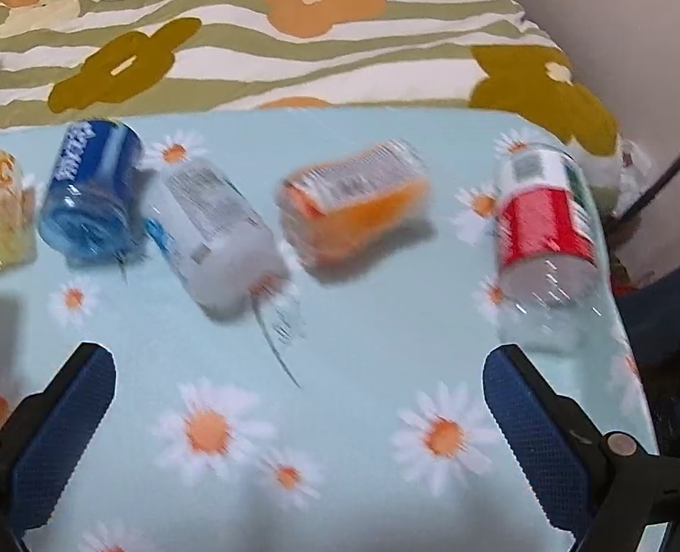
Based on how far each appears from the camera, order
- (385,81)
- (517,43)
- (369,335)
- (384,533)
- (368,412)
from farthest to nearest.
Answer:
(517,43), (385,81), (369,335), (368,412), (384,533)

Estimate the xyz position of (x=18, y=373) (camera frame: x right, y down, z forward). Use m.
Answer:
(-0.215, 0.074, 0.235)

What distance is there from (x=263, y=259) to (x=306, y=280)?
40mm

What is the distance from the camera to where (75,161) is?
0.799ft

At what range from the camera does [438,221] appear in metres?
0.308

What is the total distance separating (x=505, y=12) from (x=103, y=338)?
0.885 metres

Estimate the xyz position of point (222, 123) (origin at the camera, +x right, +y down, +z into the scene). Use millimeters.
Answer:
(-98, -127, 344)

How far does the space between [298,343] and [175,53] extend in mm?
603

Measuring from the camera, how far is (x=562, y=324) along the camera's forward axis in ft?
0.823

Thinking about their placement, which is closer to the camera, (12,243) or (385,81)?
(12,243)

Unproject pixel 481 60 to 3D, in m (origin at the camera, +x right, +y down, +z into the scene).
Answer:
(0.204, -0.293, 0.536)

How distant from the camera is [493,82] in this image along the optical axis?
0.515 m

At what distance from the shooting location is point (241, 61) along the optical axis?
63.1 centimetres

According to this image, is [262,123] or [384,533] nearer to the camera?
[384,533]

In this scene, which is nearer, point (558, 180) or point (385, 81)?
point (558, 180)

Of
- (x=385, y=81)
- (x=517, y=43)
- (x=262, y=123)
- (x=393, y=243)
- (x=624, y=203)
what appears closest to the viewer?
(x=393, y=243)

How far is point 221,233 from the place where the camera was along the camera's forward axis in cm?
22.7

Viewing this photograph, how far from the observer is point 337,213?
24.4cm

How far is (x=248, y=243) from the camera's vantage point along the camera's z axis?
0.764 ft

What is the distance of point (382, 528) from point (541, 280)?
0.166 metres

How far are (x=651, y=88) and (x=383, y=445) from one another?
0.806 metres

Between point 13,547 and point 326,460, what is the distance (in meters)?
0.203

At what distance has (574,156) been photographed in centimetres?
48.0
